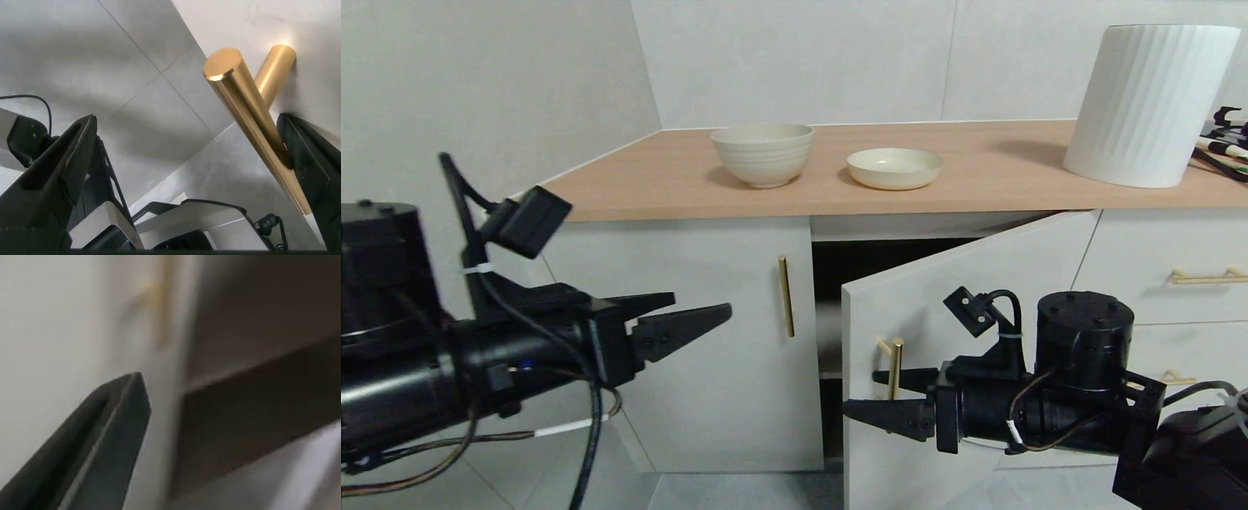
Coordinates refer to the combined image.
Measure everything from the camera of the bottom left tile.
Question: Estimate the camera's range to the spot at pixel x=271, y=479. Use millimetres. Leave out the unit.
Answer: 949

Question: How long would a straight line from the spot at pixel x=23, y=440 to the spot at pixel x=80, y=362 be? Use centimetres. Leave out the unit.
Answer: 11.4

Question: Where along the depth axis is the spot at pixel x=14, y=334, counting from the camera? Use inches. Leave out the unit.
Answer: 18.9

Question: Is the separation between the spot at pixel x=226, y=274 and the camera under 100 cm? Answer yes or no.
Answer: Yes

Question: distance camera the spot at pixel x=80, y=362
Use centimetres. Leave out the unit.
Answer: 55.0

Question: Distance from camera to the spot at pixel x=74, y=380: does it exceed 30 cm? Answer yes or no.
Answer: Yes

